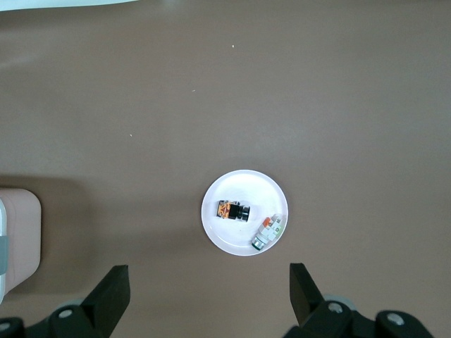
Query: From where this photo was taken, how far away is the plate seen at column 251, row 188?
Result: 59.0 centimeters
Query: Hey, how wide's the plate seen at column 251, row 188?
Result: 18.4 centimeters
